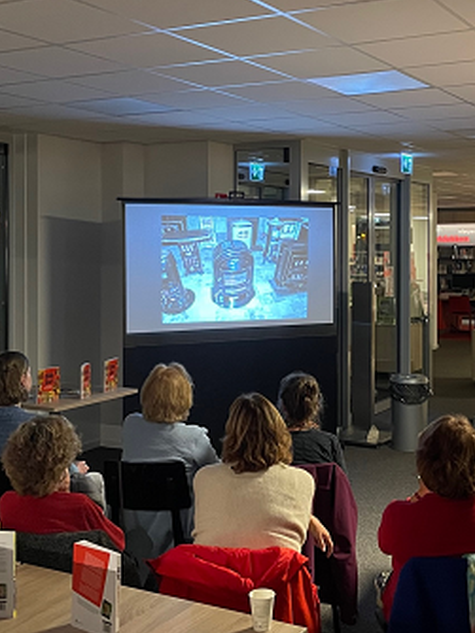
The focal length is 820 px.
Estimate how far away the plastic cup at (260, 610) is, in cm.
201.8
